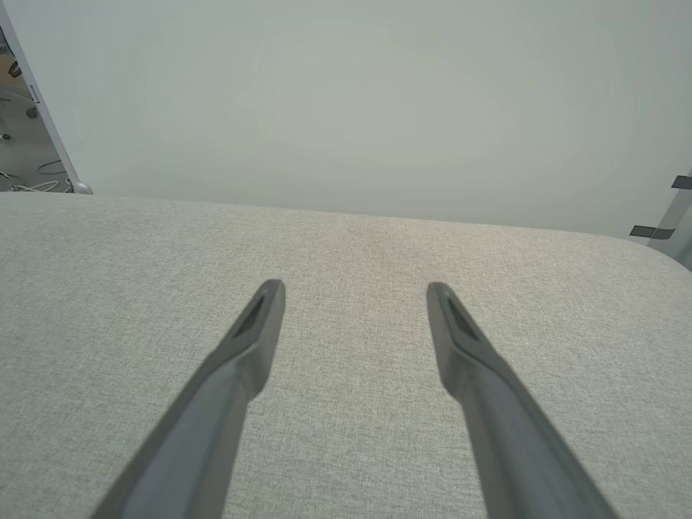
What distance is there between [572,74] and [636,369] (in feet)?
1.361

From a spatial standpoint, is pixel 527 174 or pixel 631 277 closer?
pixel 631 277

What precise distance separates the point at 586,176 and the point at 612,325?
13.81 inches

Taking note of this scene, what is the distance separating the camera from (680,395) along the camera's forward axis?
250mm

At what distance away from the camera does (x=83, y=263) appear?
1.144 ft

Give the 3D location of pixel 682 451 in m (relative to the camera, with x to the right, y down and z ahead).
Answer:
(0.217, 0.124, 0.217)

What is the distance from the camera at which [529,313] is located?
0.310 metres

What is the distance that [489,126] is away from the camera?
54.7 cm

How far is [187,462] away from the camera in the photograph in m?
0.058

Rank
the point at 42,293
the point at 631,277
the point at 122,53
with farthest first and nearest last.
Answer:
the point at 122,53, the point at 631,277, the point at 42,293

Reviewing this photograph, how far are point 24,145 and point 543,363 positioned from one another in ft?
8.103

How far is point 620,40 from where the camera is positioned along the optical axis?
1.463ft

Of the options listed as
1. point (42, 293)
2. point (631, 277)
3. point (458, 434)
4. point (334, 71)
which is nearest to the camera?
point (458, 434)

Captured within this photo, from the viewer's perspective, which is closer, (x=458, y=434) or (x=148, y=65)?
(x=458, y=434)

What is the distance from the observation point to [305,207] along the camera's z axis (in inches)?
27.89

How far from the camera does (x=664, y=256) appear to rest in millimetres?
426

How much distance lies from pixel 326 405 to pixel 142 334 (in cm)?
15.8

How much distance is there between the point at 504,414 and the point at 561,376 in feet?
0.782

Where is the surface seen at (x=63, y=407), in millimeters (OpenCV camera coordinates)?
(-187, 99, 227)

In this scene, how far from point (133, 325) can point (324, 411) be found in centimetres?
17.3

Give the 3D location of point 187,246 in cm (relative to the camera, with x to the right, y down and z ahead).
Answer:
(-17.0, -1.4, 37.6)

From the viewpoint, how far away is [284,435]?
0.217 meters

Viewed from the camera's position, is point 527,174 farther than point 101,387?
Yes
